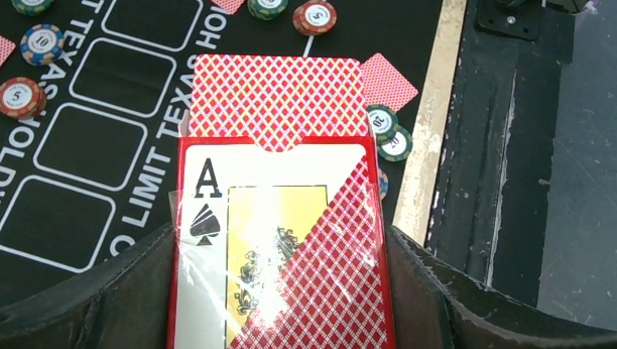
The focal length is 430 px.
Which lies at a shorter distance from the camera: point (241,177) or point (107,208)?

Point (241,177).

How far off is point (480,170) from whoever took this picture?

0.436 metres.

What depth would a depth sensor at the camera report for point (610,176)?

0.442 metres.

How far back from the lens is point (230,274)?

0.123 metres.

Estimate how far from the lens point (504,126) is.

0.450 metres.

